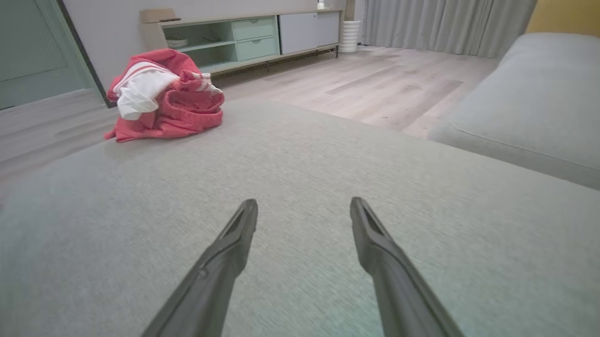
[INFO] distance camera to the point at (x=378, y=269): 8 cm
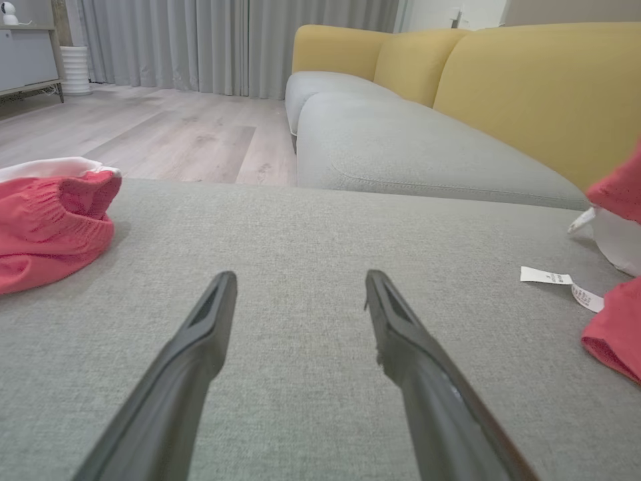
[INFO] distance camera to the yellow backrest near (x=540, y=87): 93 cm
